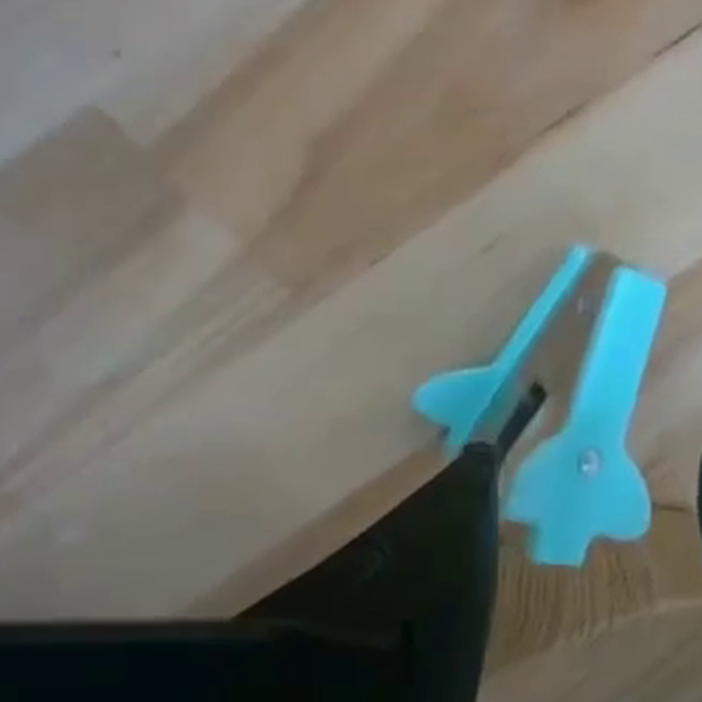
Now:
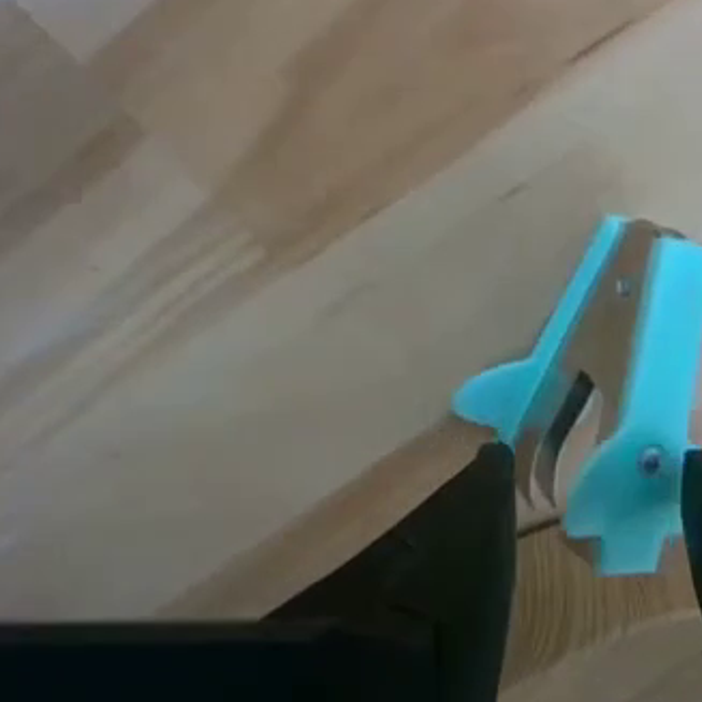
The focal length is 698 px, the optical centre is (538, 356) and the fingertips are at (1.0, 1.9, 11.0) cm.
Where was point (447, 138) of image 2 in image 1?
[440, 197]
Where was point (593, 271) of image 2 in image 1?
[557, 293]
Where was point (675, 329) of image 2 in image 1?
[622, 347]
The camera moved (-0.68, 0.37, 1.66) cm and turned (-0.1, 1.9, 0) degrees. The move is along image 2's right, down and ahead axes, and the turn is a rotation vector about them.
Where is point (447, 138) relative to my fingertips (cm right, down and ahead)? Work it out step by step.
In image 1: (440, 197)
Lens distortion: small
Corrected for the turn = (440, 197) rotated by (0.1, -1.9, 0) degrees = (416, 195)
Parallax in y = 195 − 138 = 57 px
Pixels from centre = 195 − 356 = -161 px
Depth = (focal length × move down − pixels from centre × move ahead) ÷ parallax = (698 × 0.37 − (-161) × 1.66) ÷ 57 = (258.26 − (-267.26)) ÷ 57 = 525.52 ÷ 57 = 9.2 cm
Right of the camera = (x − centre x) × depth ÷ focal length = (447 − 538) × 9.2 ÷ 698 = -1.2 cm
Down from the camera = (y − centre y) × depth ÷ focal length = (138 − 356) × 9.2 ÷ 698 = -2.9 cm
Offset = (right, down, depth) − fingertips = (-1.2, -2.9, 9.2) − (1.0, 1.9, 11.0) = (-2.2, -4.8, -1.8) cm
If I closed now, would that point be between the fingertips? no
